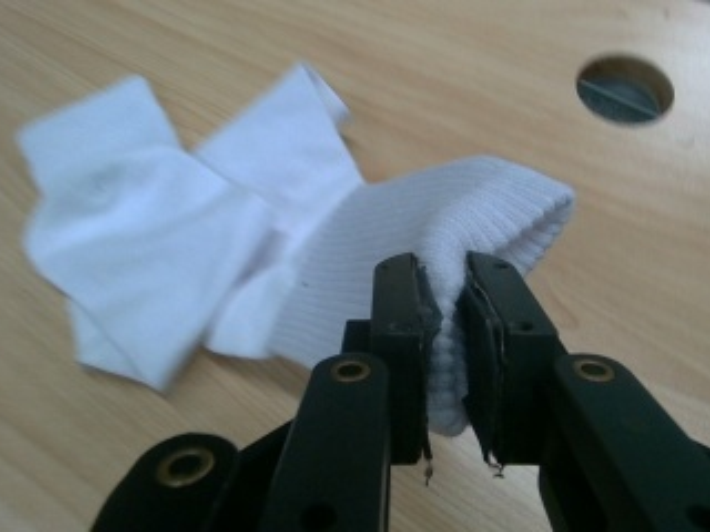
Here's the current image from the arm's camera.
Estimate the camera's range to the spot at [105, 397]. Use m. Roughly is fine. About 0.21 m from the camera.
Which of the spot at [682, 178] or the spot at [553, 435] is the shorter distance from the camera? The closer one is the spot at [553, 435].
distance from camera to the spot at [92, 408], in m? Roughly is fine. That's 0.21 m.
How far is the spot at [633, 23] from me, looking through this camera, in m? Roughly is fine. 0.26 m, roughly.
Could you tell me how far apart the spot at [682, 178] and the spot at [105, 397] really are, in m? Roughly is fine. Close to 0.28 m.
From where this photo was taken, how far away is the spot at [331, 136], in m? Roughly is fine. 0.24 m from the camera.
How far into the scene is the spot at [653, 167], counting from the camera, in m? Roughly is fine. The depth is 0.22 m.
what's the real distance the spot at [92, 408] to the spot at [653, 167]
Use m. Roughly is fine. Approximately 0.27 m.
